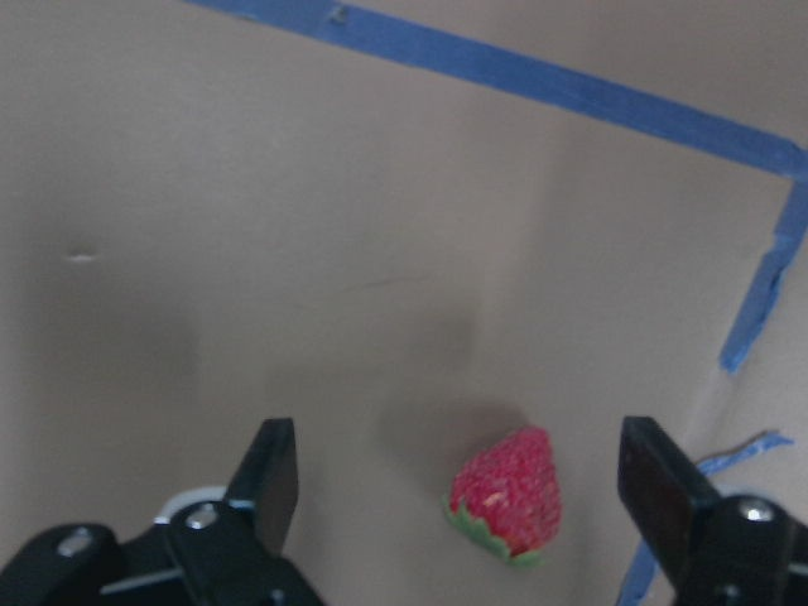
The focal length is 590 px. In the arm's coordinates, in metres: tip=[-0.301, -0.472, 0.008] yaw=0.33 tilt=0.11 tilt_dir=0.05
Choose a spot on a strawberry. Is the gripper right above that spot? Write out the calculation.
Strawberry: pixel (503, 501)
Where the gripper would land: (447, 416)
Error right in the image ≈ 0.011 m
Error up in the image ≈ -0.013 m
Image right, in the arm's axes = (cos(yaw), sin(yaw)) = (cos(0.33), sin(0.33)) = (0.946, 0.324)
Image up, in the arm's axes = (-sin(yaw), cos(yaw)) = (-0.324, 0.946)
Move = error right * image right + error up * image up = 0.011 * (0.946, 0.324) + (-0.013) * (-0.324, 0.946) = (0.015, -0.009) m
New position = tip + move = (-0.301, -0.472) + (0.015, -0.009) = (-0.286, -0.481) m
Distance to move = sqrt(0.015^2 + (-0.009)^2) = 0.017 m
Lined up (within 0.02 m)? 0.017 < 0.02, so yes
